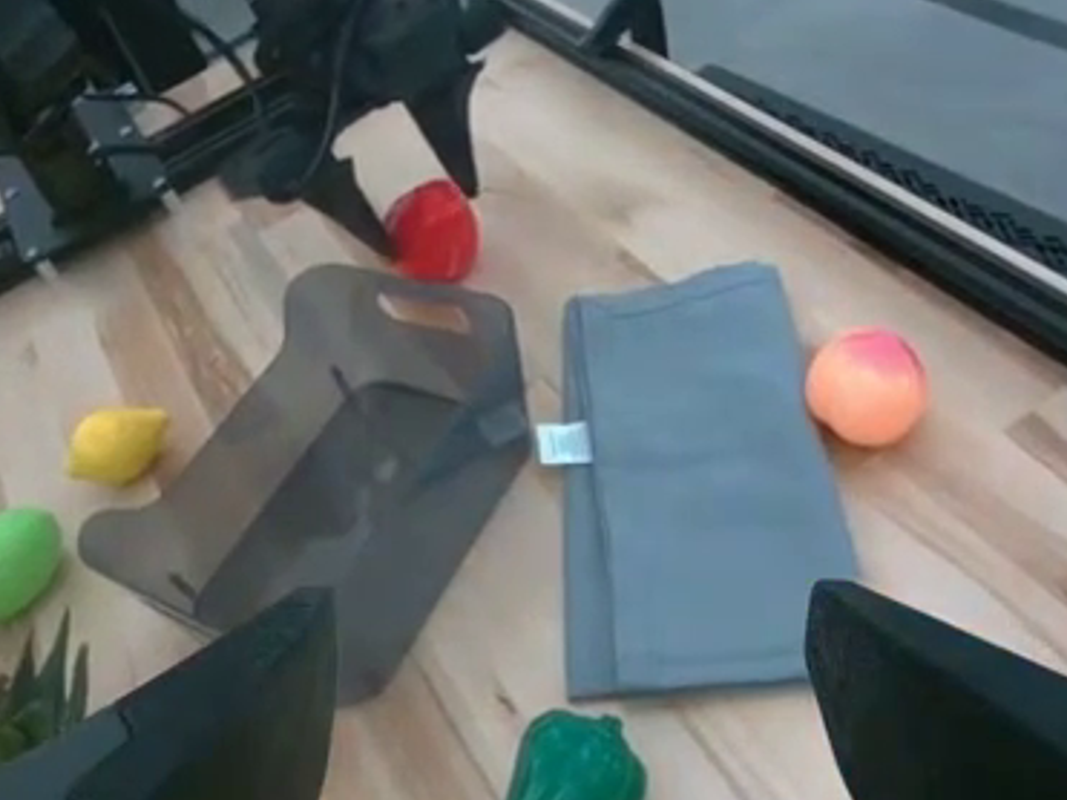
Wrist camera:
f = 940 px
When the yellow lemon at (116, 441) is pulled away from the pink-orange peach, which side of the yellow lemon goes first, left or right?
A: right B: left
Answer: B
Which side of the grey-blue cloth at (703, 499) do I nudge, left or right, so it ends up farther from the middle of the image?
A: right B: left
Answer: B
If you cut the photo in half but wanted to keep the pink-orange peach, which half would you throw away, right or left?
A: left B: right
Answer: A
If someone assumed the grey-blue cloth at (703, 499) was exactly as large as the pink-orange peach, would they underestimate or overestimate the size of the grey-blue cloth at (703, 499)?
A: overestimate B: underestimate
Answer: B
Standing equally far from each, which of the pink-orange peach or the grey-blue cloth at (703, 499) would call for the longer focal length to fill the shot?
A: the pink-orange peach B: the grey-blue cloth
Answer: A
